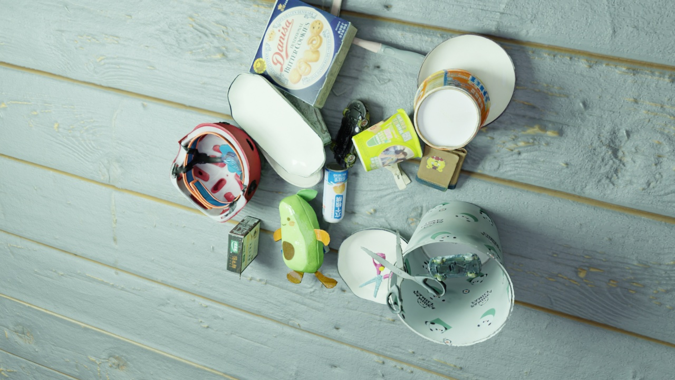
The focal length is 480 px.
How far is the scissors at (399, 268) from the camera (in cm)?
90.6
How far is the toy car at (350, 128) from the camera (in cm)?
107.8
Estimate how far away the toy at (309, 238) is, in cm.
116.8
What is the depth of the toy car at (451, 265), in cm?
85.2
